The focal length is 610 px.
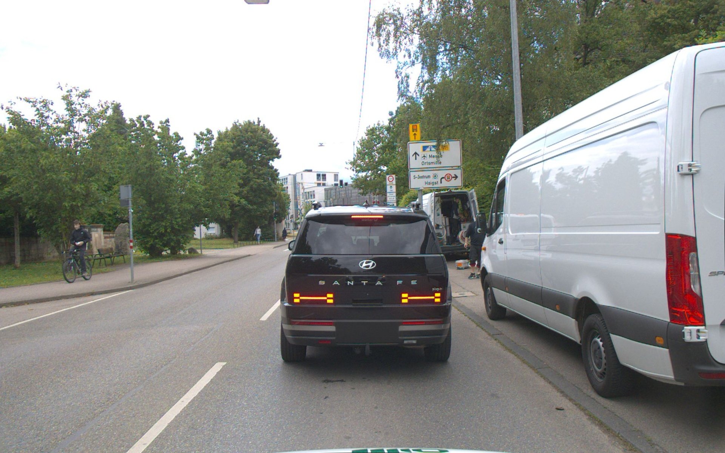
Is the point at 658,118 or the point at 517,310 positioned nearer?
the point at 658,118

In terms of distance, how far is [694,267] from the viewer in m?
3.88

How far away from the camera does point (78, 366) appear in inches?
274

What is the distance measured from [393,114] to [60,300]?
5085 cm

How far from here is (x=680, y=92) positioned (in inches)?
162

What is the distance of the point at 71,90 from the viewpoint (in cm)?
2140

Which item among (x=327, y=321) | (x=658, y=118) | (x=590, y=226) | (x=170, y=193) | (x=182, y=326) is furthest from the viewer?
(x=170, y=193)

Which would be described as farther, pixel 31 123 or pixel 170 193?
pixel 170 193

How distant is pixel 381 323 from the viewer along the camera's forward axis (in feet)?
19.7

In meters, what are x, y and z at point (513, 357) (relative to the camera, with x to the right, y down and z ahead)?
(1.69, 1.49, 7.10)

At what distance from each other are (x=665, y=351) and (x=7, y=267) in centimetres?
2862

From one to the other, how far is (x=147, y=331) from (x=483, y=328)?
5093 mm

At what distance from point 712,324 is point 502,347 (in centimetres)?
402

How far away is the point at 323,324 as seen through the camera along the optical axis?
19.6 feet

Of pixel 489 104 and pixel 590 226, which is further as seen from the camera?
pixel 489 104

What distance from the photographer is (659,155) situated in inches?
170

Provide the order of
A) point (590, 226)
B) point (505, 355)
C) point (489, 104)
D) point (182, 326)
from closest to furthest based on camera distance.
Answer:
point (590, 226) → point (505, 355) → point (182, 326) → point (489, 104)

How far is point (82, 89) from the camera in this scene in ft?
69.3

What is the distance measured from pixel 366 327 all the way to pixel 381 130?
192ft

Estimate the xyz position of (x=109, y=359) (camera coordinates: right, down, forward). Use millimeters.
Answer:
(-3081, 1556, 7264)

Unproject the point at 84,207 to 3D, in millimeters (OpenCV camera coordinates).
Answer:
(-10303, -522, 22124)

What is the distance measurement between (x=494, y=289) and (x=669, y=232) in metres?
5.37

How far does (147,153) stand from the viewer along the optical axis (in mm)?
30474
